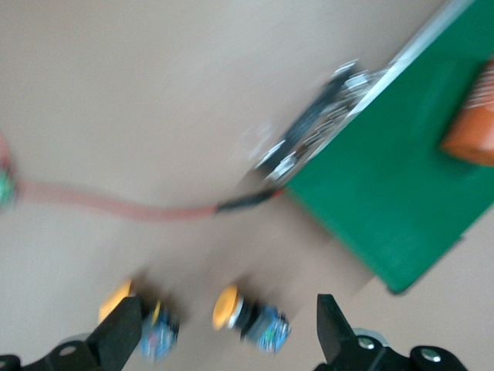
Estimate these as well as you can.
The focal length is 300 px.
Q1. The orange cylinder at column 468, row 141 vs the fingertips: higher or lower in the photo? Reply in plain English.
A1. In the photo, the orange cylinder at column 468, row 141 appears higher than the fingertips.

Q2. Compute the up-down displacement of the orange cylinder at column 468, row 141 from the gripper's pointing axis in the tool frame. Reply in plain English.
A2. In the gripper's frame, the orange cylinder at column 468, row 141 sits relative to its pointing line, up or down, at 93 millimeters up.

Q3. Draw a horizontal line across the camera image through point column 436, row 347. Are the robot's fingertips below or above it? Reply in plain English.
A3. The robot's fingertips appear above point column 436, row 347 in the camera image.

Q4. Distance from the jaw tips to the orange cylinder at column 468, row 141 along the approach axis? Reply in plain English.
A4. Depth-wise, along the approach, the orange cylinder at column 468, row 141 lies in front of the fingers by 75 millimeters.

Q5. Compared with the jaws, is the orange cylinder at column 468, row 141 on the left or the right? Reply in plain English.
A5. To line up with the orange cylinder at column 468, row 141, the gripper must shift right.

